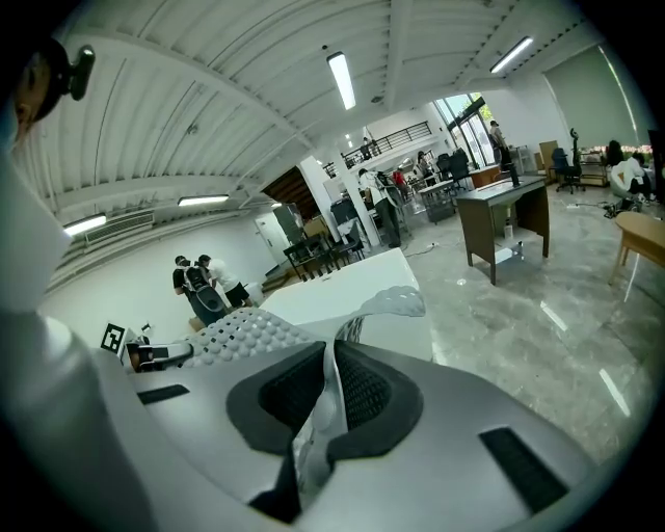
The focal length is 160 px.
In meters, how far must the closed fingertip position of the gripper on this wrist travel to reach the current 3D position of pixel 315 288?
1.284

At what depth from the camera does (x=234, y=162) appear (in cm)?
244.2

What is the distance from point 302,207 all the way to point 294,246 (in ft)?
6.785

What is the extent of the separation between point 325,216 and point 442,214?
2788mm

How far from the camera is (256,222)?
494.2 cm

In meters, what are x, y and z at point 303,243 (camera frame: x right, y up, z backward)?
(-0.605, 0.430, -3.641)

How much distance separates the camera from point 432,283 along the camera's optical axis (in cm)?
148.6

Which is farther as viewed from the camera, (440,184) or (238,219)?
(238,219)

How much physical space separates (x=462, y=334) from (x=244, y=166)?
416.6cm

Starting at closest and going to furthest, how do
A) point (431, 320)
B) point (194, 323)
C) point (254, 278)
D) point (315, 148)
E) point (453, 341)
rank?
point (453, 341) < point (431, 320) < point (194, 323) < point (315, 148) < point (254, 278)

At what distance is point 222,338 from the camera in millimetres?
267

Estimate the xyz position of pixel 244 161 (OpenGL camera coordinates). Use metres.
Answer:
(-1.700, 2.012, -2.603)

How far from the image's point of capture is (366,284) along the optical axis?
1011mm

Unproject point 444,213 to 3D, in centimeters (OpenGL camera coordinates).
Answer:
(254.3, 107.4, -294.8)

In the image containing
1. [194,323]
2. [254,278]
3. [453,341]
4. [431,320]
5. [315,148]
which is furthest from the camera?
[254,278]

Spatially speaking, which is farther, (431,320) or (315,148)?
(315,148)

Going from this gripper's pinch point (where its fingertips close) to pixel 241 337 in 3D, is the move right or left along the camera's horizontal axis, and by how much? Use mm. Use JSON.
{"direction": "left", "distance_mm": 177}

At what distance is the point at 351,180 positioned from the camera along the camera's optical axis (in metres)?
3.241

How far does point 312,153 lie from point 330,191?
5.952ft

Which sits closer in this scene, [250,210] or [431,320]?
[431,320]

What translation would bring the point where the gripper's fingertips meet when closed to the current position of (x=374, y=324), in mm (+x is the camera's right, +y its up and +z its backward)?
(245, -280, -672)

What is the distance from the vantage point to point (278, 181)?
13.665 ft

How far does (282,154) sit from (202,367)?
4.104m

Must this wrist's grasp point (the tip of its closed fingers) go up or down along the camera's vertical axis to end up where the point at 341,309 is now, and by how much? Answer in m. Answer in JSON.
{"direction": "down", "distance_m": 0.217}

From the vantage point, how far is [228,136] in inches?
67.56

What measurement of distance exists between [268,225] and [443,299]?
539.4 cm

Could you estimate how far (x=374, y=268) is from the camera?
1178mm
